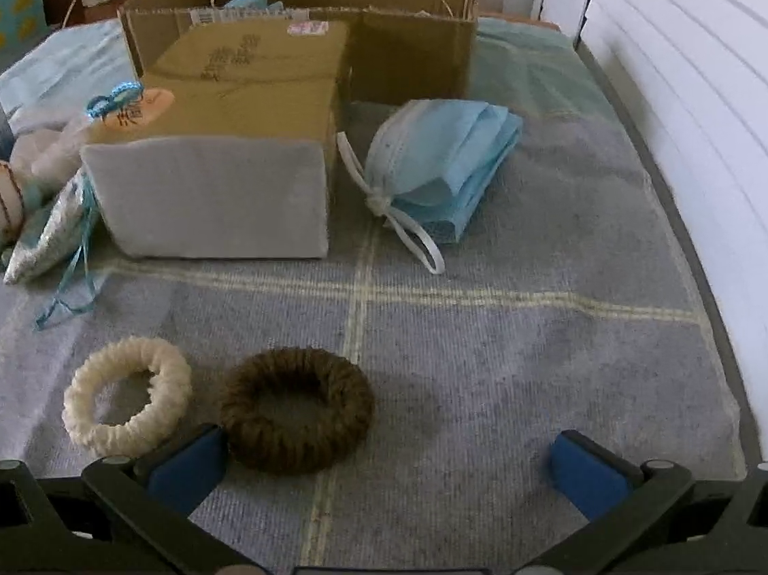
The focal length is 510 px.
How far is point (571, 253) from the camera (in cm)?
21.1
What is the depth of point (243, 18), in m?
0.239
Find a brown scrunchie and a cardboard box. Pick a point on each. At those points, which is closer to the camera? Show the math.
Brown scrunchie: pixel (271, 448), depth ≈ 14.0 cm
Cardboard box: pixel (218, 166), depth ≈ 16.7 cm
Comparison: 14.0 < 16.7
Answer: brown scrunchie
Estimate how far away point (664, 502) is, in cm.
7.3
